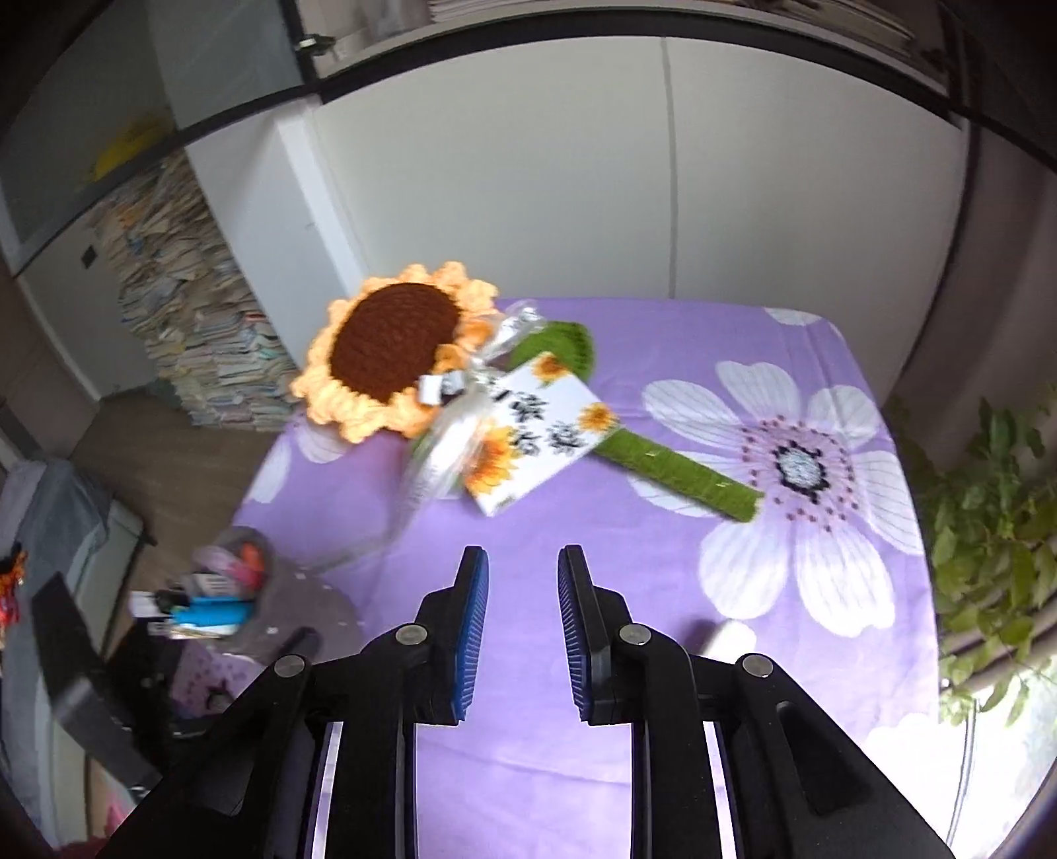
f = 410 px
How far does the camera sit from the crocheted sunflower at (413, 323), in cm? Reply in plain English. The distance between the lens and the crocheted sunflower at (413, 323) is 32.1 centimeters.
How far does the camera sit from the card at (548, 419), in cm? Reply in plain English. The distance between the lens and the card at (548, 419) is 28.5 centimeters.
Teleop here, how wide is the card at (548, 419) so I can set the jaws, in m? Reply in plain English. Measured across, the card at (548, 419) comes to 0.094 meters.
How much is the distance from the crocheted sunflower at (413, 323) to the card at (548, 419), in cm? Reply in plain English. The actual distance between the crocheted sunflower at (413, 323) and the card at (548, 419) is close to 14.4 centimeters.
